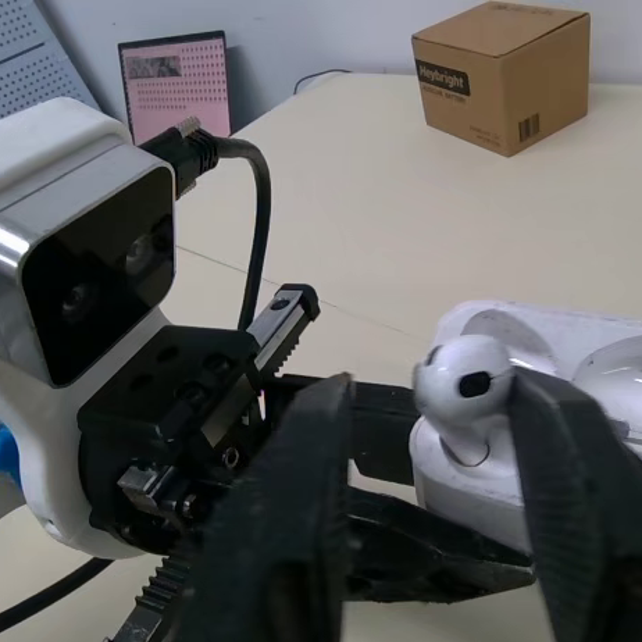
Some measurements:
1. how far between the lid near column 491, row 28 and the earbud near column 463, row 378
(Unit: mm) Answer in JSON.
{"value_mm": 477}
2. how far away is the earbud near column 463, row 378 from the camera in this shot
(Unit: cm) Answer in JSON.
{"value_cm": 9.3}
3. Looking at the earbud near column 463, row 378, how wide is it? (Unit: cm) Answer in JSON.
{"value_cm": 1.6}
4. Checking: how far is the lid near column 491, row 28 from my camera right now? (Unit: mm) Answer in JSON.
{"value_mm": 473}
